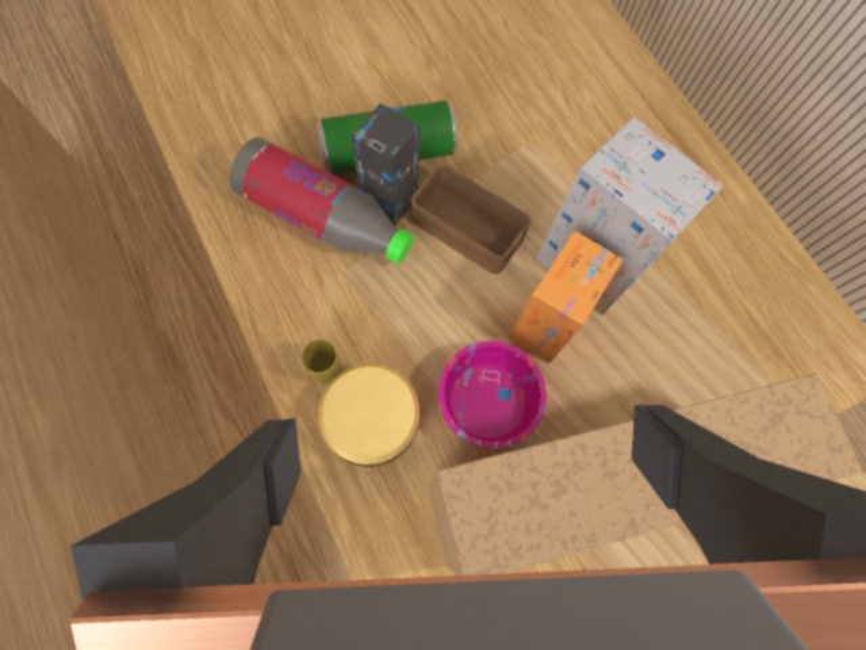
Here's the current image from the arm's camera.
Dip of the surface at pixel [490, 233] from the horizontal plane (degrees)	0
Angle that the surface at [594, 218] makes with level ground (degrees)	90
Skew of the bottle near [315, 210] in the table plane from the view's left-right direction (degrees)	30
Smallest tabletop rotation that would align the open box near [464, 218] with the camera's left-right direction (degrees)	35
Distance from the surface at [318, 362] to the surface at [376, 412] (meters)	0.081
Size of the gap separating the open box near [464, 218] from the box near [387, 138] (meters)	0.006
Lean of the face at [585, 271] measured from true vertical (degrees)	90
